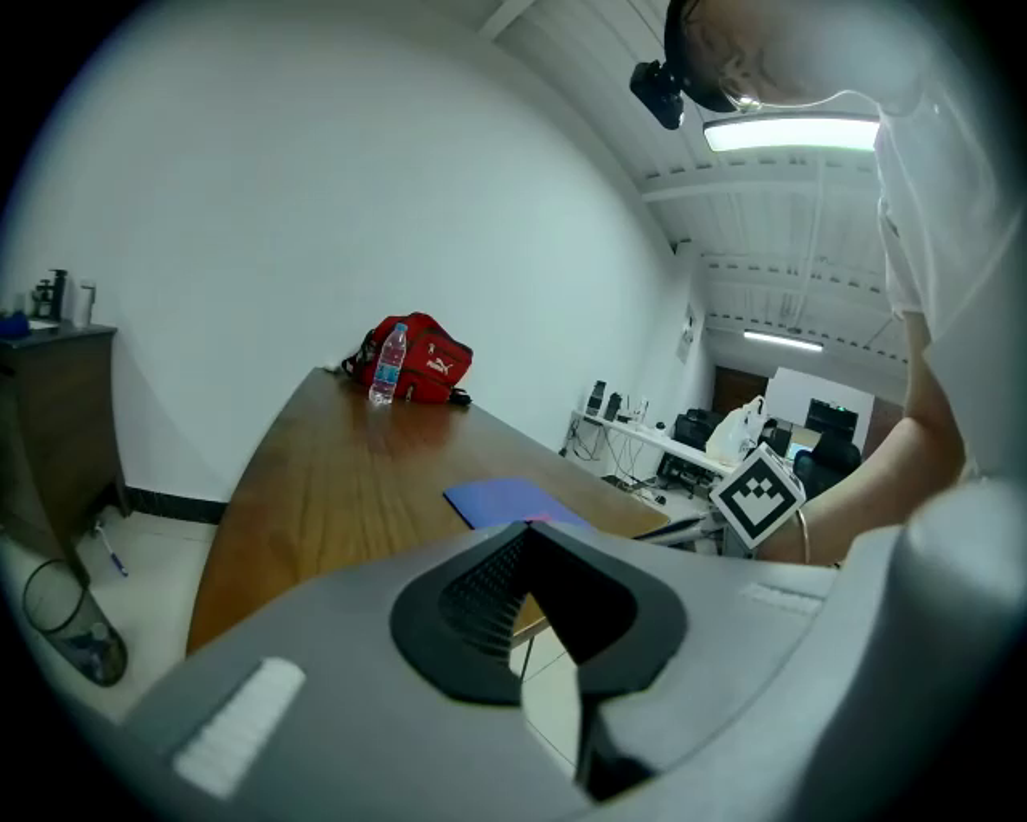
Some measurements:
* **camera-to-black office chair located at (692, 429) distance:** 275 centimetres
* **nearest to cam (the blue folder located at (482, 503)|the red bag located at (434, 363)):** the blue folder
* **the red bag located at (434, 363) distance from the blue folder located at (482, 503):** 59 centimetres
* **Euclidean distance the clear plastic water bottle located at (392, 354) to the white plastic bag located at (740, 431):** 167 centimetres
